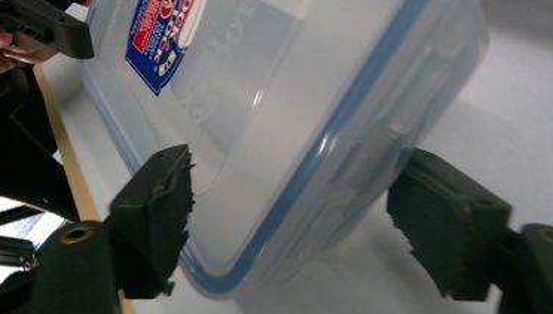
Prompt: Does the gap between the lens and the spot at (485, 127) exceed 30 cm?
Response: no

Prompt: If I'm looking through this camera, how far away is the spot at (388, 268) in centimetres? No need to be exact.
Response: 14 cm

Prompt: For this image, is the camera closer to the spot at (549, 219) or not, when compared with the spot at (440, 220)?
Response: no

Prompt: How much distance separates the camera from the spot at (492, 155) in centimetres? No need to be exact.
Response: 13 cm

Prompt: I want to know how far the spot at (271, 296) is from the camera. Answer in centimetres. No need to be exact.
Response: 15 cm

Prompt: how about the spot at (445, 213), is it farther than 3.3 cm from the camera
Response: yes

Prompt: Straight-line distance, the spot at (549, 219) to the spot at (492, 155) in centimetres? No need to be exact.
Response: 3 cm

